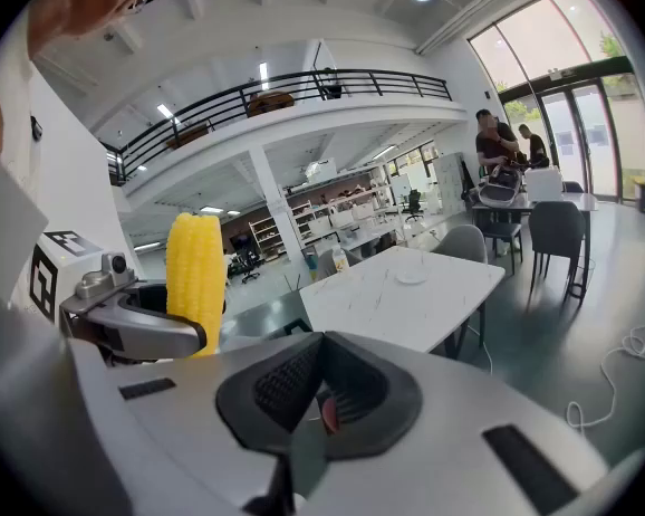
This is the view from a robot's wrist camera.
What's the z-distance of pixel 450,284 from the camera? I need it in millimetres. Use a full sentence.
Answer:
The depth of pixel 450,284 is 528 mm.
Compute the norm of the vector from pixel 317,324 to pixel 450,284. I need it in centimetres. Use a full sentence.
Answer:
The straight-line distance between pixel 317,324 and pixel 450,284 is 51.6 cm.
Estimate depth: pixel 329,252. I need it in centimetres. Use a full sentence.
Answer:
Pixel 329,252 lies at roughly 133.3 cm from the camera.
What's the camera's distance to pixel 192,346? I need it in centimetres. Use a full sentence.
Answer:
Pixel 192,346 sits 9.8 cm from the camera.
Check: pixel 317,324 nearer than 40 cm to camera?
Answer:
No
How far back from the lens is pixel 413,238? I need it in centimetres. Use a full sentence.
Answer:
From the viewpoint of this photo, pixel 413,238 is 321.4 cm away.
